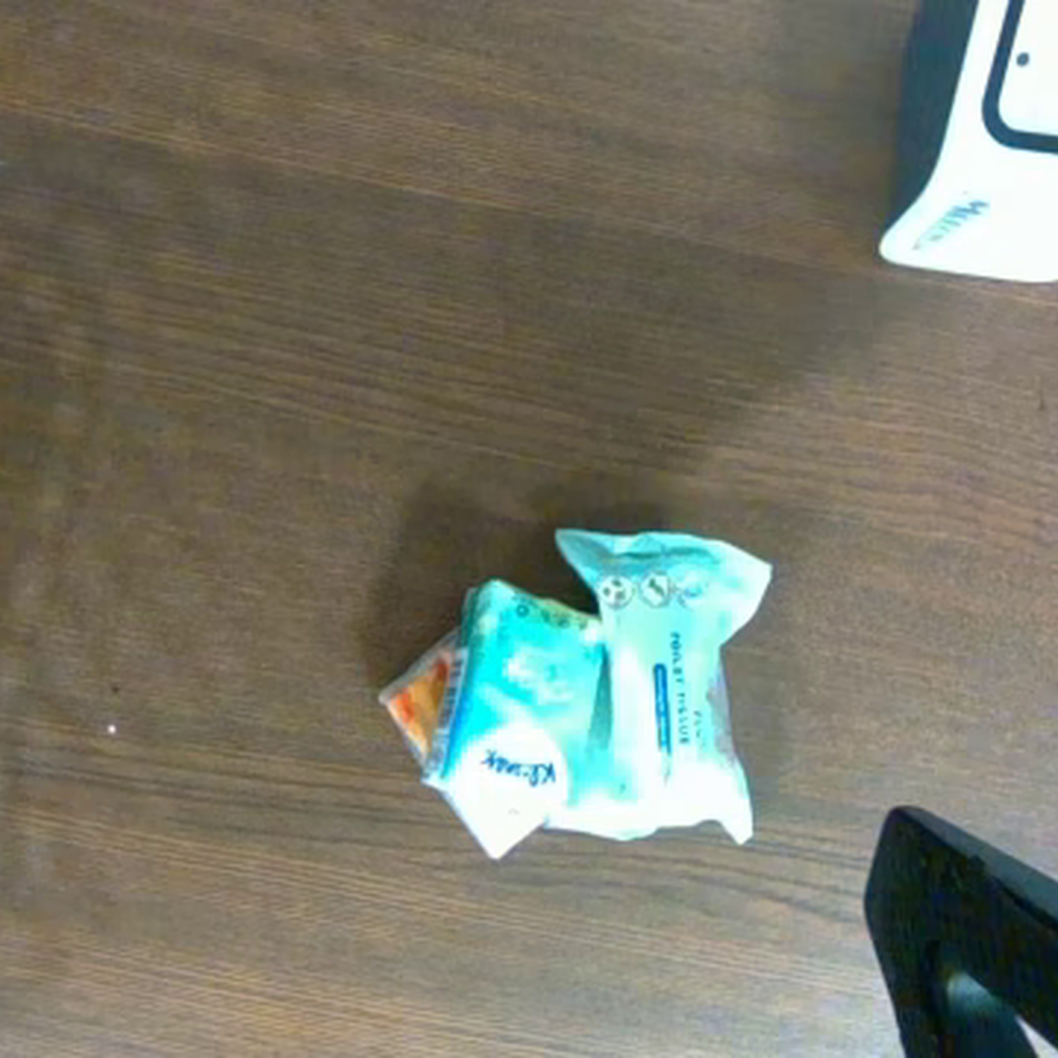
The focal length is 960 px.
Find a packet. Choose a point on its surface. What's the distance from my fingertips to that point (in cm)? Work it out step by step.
Where the fingertips would meet: at (394, 868), depth ≈ 9.5 cm
Packet: at (680, 586), depth ≈ 35.1 cm
Ahead = object depth - fingertip depth = 35.1 - 9.5 = 25.6 cm
Right of the fingertips ≈ 10.3 cm
Down from the fingertips ≈ -1.3 cm
Total distance = √(ahead² + right² + down²) = √(25.6² + 10.3² + (-1.3)²) = 27.6 cm
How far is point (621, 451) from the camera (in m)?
0.397
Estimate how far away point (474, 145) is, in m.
0.407
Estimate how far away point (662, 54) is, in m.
0.413
